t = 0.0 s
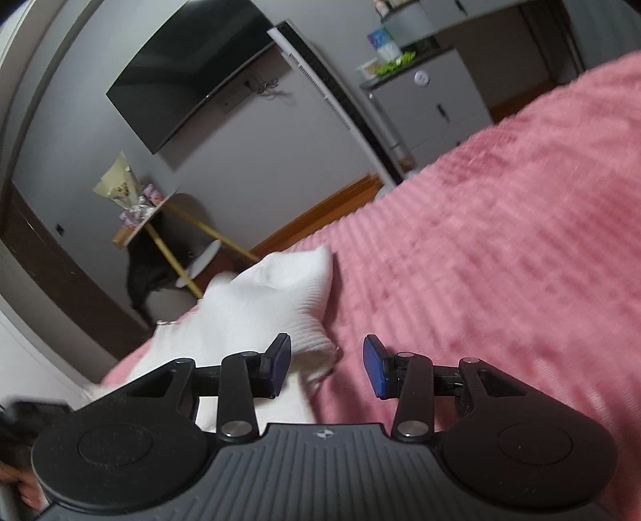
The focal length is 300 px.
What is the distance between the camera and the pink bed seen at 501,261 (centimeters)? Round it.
16 cm.

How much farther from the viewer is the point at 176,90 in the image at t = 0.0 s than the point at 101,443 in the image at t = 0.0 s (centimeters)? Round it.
118 cm.

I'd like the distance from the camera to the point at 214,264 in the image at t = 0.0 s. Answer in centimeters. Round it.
172 cm.

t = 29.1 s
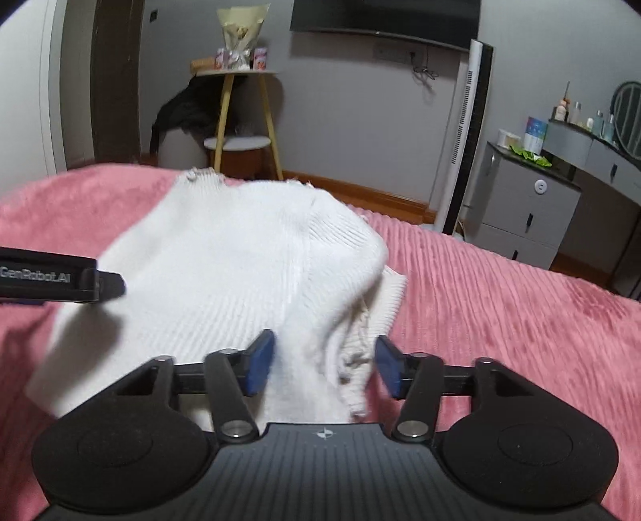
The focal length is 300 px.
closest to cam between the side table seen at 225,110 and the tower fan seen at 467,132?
The tower fan.

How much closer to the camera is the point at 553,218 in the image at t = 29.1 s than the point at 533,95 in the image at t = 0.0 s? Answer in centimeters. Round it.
23 cm.

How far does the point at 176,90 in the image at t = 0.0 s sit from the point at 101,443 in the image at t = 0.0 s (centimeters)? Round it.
170 cm.

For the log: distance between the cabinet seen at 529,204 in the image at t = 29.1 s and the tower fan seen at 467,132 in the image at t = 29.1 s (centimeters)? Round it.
40 cm.

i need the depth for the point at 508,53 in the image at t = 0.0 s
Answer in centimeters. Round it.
109 cm.

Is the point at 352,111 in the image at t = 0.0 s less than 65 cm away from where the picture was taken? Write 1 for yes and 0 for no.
0

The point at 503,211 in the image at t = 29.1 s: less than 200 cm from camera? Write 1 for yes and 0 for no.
1

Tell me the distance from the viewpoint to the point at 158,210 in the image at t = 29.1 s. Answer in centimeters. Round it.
24 cm.

